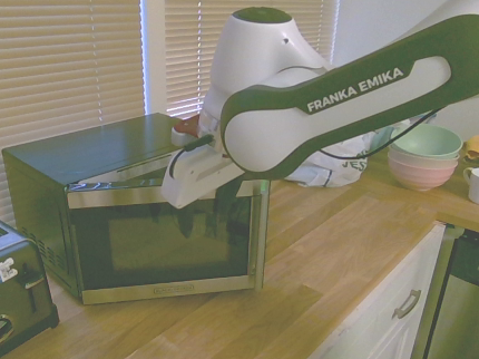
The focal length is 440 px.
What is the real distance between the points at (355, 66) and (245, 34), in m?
0.16
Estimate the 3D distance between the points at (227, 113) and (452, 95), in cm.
19.9
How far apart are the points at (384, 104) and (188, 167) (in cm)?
25.8
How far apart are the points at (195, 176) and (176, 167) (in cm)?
3.2
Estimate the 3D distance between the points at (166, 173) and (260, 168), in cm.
17.2
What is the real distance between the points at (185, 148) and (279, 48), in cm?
16.1
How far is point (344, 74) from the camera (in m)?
0.37
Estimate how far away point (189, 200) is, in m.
0.61
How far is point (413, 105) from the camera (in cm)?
35.5
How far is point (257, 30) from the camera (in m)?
0.48
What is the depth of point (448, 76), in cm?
33.6
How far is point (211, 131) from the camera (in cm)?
57.2
